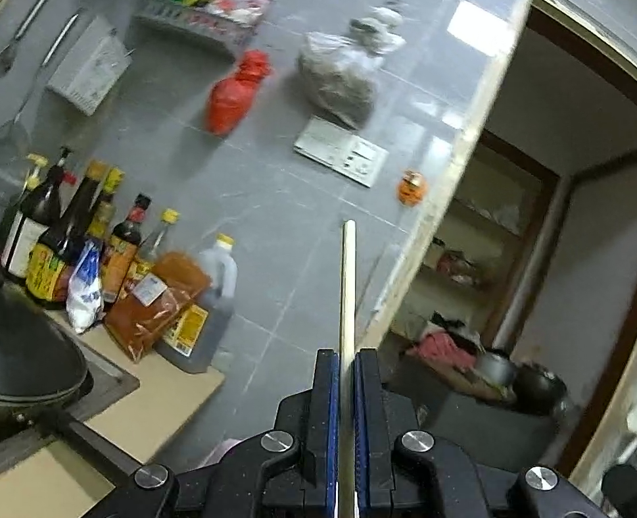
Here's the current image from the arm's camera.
Operator: How far does the point at (497, 502) lie from the point of view of this shot (millimetres)?
Robot: ~61 mm
Operator: How far does the point at (285, 200) lie from the point of view of this shot (millimetres)?
Robot: ~781 mm
Operator: How far does the point at (144, 420) lie from the point of view of this shot (millimetres)?
Robot: ~461 mm
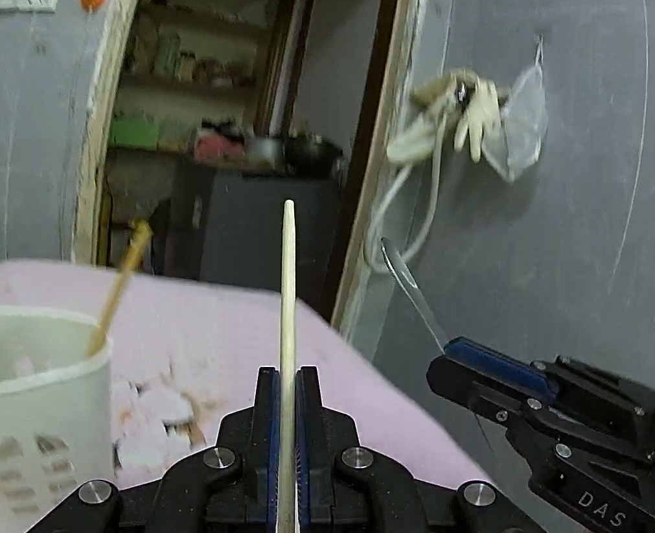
Operator: How far does the point at (77, 83) lie from the point of view of this shot (millimetres)?
Robot: ~614 mm
Operator: How far does the point at (30, 333) lie from the point of view of this shot (millimetres)?
Robot: ~159 mm
Operator: How far does the point at (252, 272) lie from the point of view of this shot (millimetres)?
Robot: ~1336 mm
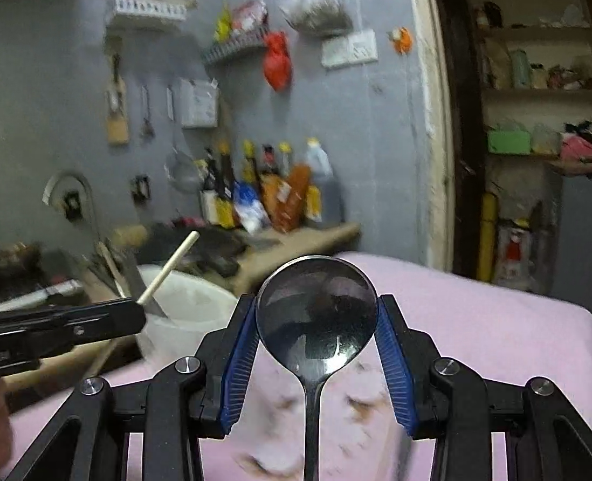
Operator: How far does the point at (500, 313) lie from the point of view of this shot (millimetres)?
Robot: ~388 mm
Operator: How far does the point at (200, 49) lie from the point of view of this shot (millimetres)?
Robot: ~1021 mm
Operator: How far does the point at (478, 164) lie from the point of view of this shot (millimetres)?
Robot: ~1439 mm
